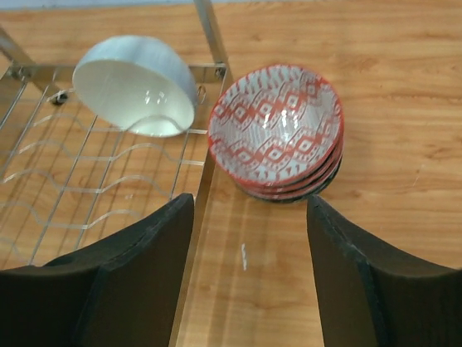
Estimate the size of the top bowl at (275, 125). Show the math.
Real size ≈ 11.7 cm
Edges: (228, 173), (323, 78)
Apparent size = √((323 − 228)² + (173 − 78)²) = 134 px
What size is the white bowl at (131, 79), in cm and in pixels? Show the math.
Real size ≈ 11.0 cm
Edges: (73, 71), (195, 95)
Apparent size = √((195 − 73)² + (95 − 71)²) = 124 px
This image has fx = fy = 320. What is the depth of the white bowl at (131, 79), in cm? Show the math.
Depth = focal length × real size ÷ apparent size = 320 × 11.0 ÷ 124 = 28.4 cm
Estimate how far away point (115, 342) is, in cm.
7.3
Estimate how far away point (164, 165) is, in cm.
39.2
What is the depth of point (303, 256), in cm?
32.3
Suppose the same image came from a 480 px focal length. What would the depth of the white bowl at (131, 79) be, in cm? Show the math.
Depth = focal length × real size ÷ apparent size = 480 × 11.0 ÷ 124 = 42.6 cm
